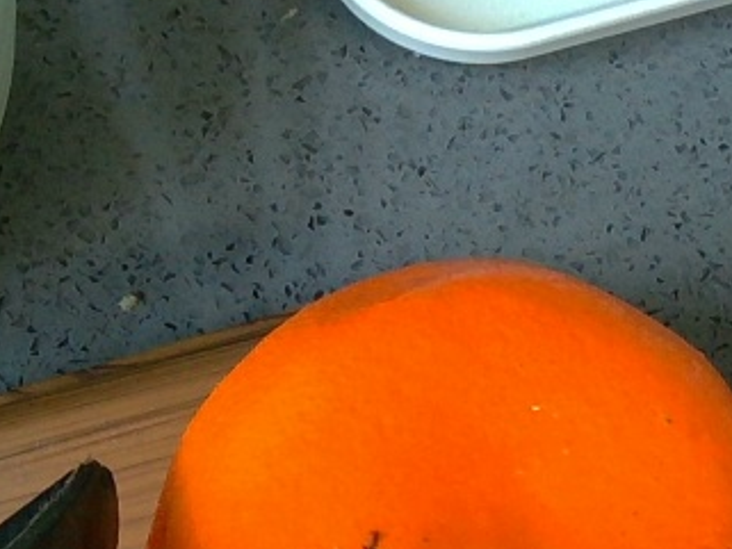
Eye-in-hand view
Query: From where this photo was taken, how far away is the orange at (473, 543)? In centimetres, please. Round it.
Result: around 8 centimetres
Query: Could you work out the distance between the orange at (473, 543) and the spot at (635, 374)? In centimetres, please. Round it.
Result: around 2 centimetres
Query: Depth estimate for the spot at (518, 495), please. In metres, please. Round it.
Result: around 0.08 metres
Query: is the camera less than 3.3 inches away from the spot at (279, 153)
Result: nope
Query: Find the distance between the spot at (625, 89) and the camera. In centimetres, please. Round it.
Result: around 18 centimetres
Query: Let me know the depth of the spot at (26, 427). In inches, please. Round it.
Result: around 6 inches
